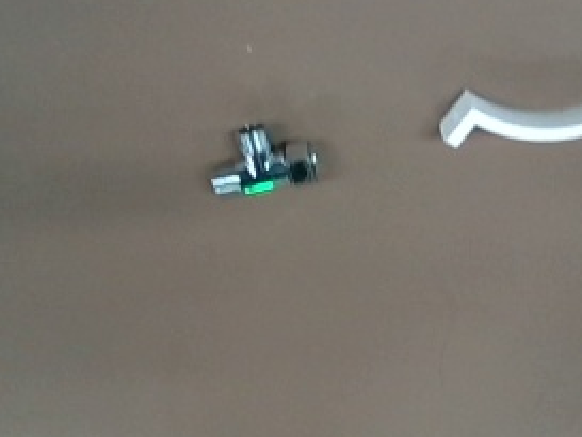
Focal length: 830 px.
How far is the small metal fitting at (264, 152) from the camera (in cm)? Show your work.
Physical size ≈ 3.6 cm
Endpoints: (264, 128), (264, 192)
Size in the image = 192 - 128 = 64 px
Distance from the camera = focal length * physical size / size in the image = 830 * 3.6 / 64 = 46.7 cm
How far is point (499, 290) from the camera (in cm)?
50.5
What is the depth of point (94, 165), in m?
0.48
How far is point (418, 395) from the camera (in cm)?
53.5
